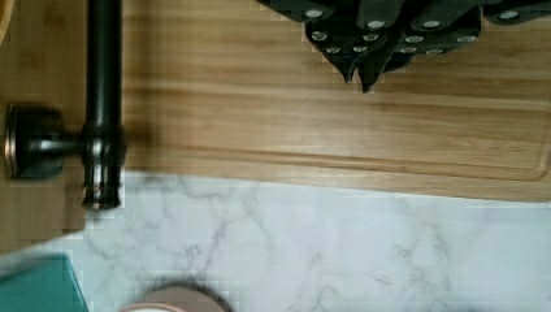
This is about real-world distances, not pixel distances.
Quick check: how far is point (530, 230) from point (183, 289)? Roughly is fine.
11 inches
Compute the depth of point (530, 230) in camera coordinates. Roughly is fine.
12 inches
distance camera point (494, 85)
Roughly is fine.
12 inches
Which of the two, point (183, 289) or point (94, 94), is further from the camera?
point (183, 289)
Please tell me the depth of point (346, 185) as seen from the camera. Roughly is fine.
13 inches
